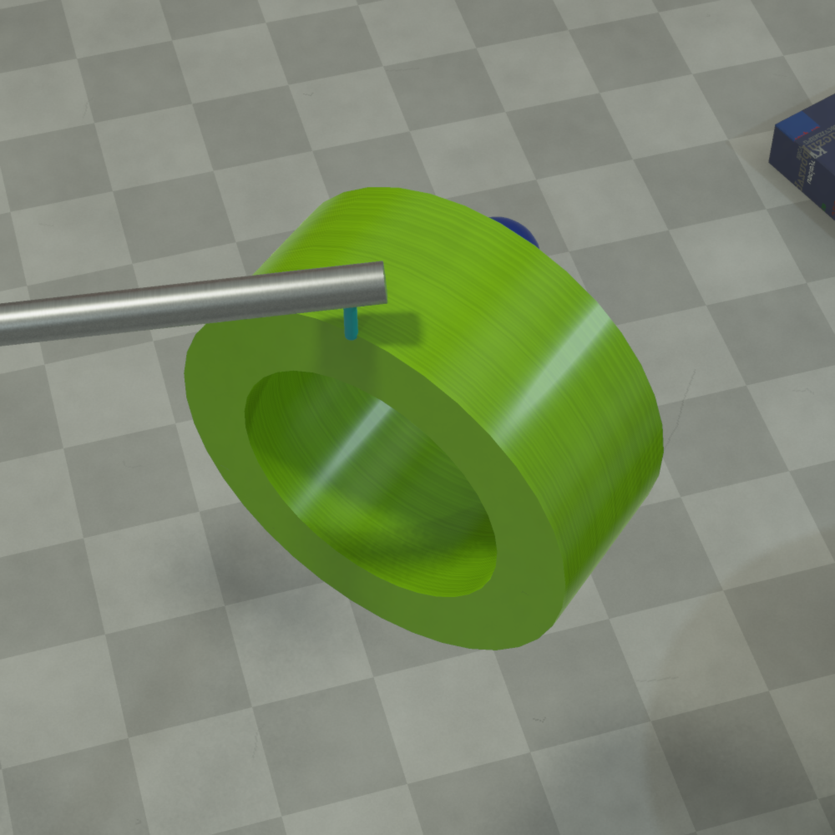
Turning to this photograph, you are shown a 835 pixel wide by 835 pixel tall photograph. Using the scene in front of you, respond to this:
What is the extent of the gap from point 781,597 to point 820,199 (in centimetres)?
23.3

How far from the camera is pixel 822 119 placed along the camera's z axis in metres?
1.004

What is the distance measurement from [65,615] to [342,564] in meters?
0.343

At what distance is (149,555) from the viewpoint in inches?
34.52

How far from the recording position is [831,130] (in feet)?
3.277

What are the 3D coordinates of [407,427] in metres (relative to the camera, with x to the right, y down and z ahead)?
(-0.003, 0.003, 0.563)

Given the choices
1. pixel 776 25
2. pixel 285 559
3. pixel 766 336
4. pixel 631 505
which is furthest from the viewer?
pixel 776 25

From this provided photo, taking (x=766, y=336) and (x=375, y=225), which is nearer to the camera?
(x=375, y=225)

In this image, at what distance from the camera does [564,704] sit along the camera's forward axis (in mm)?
830

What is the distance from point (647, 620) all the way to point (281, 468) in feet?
1.151

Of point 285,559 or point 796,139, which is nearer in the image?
point 285,559

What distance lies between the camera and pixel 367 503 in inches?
21.60

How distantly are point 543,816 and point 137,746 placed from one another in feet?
0.541

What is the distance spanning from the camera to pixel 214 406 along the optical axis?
1.720 feet

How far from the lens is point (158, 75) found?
3.502 ft

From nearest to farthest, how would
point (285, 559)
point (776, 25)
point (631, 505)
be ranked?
point (631, 505) → point (285, 559) → point (776, 25)

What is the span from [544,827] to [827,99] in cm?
41.4

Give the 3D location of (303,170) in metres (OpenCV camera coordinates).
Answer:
(-0.057, -0.124, 1.023)

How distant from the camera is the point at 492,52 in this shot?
42.41 inches

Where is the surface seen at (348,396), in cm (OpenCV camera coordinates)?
(-1.9, -0.6, 55.4)

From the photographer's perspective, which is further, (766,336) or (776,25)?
(776,25)

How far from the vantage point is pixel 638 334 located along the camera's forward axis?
0.954 metres

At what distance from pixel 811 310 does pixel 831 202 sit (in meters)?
0.064
